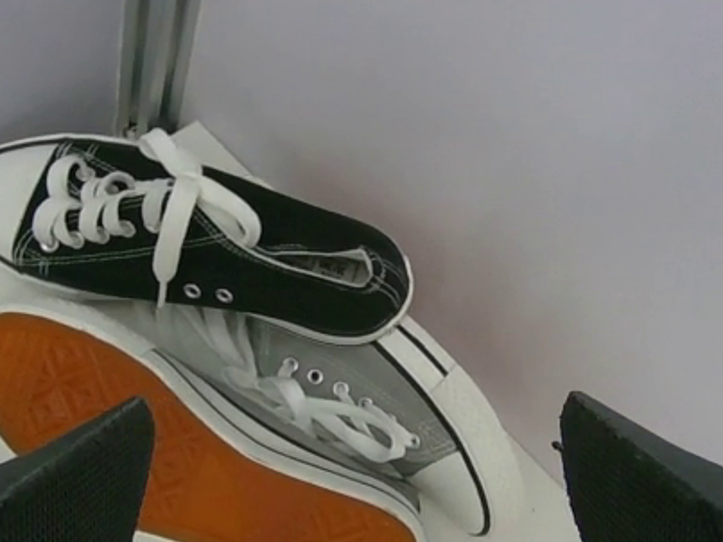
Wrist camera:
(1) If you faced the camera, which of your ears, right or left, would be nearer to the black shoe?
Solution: right
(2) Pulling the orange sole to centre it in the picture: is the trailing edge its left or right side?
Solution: left
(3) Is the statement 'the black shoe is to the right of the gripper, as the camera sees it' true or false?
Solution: false
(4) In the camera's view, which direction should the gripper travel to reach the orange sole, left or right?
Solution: left
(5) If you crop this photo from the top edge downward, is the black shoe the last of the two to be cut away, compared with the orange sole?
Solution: no
